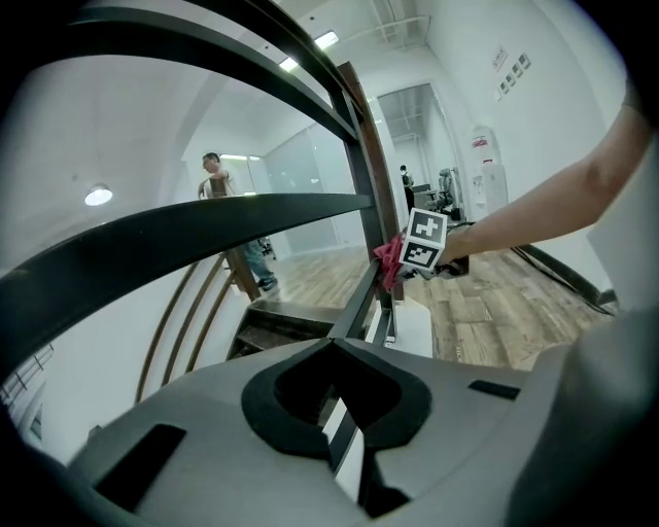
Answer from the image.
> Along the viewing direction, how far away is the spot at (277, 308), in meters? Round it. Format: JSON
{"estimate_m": 1.3}
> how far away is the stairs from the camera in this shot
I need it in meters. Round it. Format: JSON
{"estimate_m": 1.3}
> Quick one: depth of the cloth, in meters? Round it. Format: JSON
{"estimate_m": 0.4}
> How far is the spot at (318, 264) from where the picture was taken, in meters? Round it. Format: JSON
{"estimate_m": 2.3}
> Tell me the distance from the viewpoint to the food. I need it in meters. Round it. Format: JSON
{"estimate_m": null}
